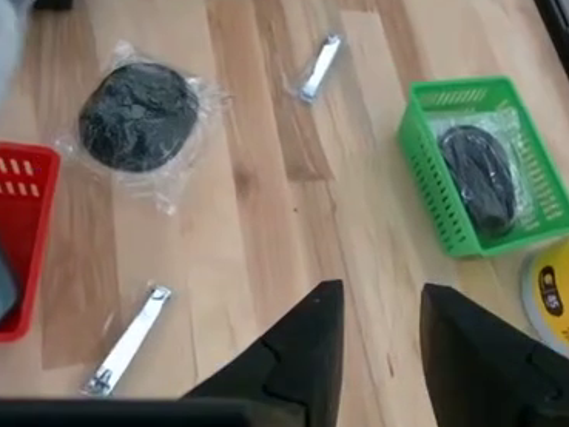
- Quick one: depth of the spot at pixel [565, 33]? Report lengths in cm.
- About 54 cm
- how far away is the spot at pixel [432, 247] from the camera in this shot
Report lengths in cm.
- About 41 cm
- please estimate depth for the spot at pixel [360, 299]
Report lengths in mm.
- About 382 mm
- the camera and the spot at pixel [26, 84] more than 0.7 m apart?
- No
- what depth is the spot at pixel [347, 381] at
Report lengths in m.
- About 0.36 m
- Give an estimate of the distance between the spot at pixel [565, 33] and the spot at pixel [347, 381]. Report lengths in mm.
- About 469 mm
